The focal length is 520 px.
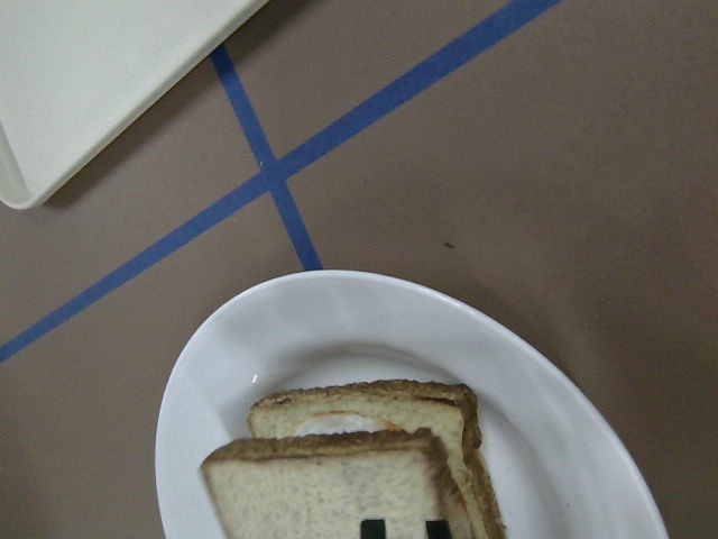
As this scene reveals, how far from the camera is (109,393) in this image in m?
0.322

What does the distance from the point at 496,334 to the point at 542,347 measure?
0.037m

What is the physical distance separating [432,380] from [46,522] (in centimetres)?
33.7

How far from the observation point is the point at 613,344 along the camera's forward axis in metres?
0.186

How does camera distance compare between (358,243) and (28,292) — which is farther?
(28,292)

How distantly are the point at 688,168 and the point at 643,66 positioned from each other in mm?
37

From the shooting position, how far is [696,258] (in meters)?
0.171

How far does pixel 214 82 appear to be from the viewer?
25.4 centimetres

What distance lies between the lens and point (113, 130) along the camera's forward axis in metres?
0.277

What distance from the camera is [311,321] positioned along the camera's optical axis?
21.3cm

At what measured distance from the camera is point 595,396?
0.191m

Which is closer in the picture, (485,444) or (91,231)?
(485,444)

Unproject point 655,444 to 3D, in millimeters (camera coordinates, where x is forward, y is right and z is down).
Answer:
(184, 105, 63)

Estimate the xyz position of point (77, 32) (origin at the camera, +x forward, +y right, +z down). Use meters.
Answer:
(0.292, -0.159, -0.133)

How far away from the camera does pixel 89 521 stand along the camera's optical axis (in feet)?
1.147

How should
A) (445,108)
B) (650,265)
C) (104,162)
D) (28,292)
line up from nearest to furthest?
(650,265) → (445,108) → (104,162) → (28,292)

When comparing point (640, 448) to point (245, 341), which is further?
point (245, 341)

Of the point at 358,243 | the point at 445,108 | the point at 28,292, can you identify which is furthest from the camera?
the point at 28,292

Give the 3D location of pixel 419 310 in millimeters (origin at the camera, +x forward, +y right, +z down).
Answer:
(185, 21, 15)

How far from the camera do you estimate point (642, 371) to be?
0.183 metres

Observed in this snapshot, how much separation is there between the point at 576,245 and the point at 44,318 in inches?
12.99

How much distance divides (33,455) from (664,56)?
440 millimetres

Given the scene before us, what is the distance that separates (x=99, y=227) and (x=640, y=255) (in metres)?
0.282
